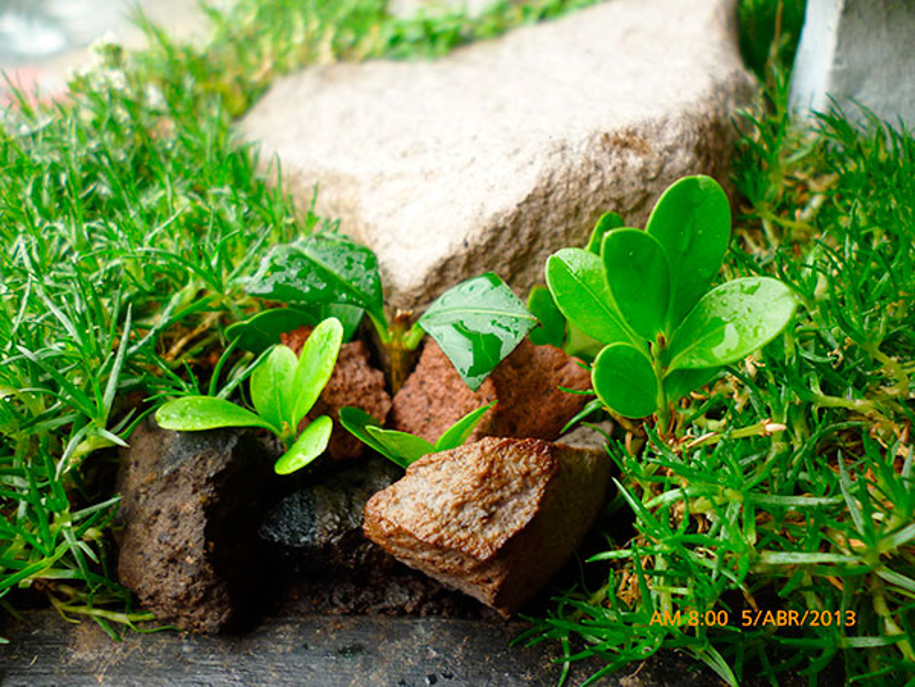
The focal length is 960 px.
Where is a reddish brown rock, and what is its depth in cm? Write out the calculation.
Location: (491, 515)
Endpoints: (369, 536), (604, 493)
Apparent size = √((604 - 369)² + (536 - 493)²) = 239 px
Actual size ≈ 6.1 cm
Distance from the camera = focal length × actual size / apparent size = 960 × 6.1 / 239 = 24.5 cm
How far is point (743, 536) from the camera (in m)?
0.23
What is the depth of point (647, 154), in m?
0.32
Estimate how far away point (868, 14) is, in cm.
33.1
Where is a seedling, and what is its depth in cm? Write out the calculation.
Location: (357, 287)
Endpoints: (263, 263), (519, 342)
Apparent size = √((519 - 263)² + (342 - 263)²) = 268 px
Actual size ≈ 7.9 cm
Distance from the camera = focal length × actual size / apparent size = 960 × 7.9 / 268 = 28.3 cm
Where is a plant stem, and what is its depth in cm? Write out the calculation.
Location: (661, 391)
Endpoints: (659, 335), (665, 438)
Apparent size = √((665 - 659)² + (438 - 335)²) = 103 px
Actual size ≈ 2.8 cm
Distance from the camera = focal length × actual size / apparent size = 960 × 2.8 / 103 = 26.1 cm
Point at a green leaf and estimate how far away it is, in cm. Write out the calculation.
Location: (691, 237)
Endpoints: (676, 325), (696, 177)
Apparent size = √((696 - 676)² + (325 - 177)²) = 149 px
Actual size ≈ 3.8 cm
Distance from the camera = focal length × actual size / apparent size = 960 × 3.8 / 149 = 24.5 cm
